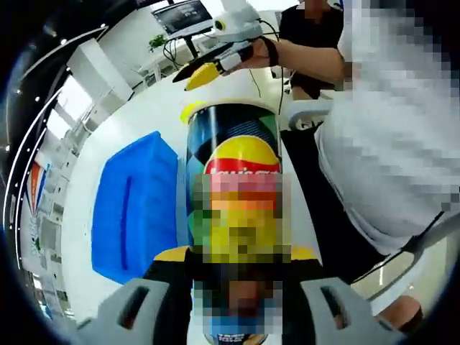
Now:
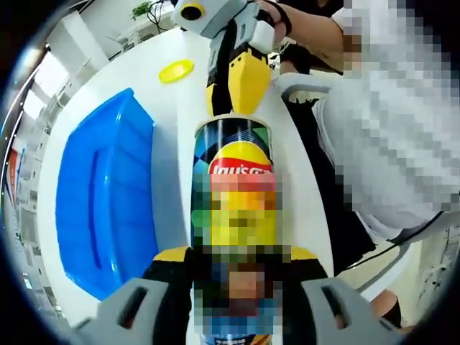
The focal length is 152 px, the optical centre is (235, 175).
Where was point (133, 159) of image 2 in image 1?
[162, 184]
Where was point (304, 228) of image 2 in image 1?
[295, 239]
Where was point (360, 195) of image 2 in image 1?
[360, 210]
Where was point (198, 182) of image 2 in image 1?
moved
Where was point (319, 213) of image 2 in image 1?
[310, 227]
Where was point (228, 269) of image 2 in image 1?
moved
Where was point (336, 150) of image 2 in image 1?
[333, 170]
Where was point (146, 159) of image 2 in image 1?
[172, 185]
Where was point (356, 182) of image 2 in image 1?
[352, 197]
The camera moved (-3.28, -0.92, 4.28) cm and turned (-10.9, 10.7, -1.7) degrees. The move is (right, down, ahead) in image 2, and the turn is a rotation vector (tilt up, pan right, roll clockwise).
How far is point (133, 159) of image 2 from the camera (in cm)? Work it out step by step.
Match in image 1: (162, 184)
Lens distortion: too large to triangulate
Depth ≈ 13.4 cm
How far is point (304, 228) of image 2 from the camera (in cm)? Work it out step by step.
Match in image 1: (295, 239)
Lens distortion: too large to triangulate
Depth ≈ 13.8 cm
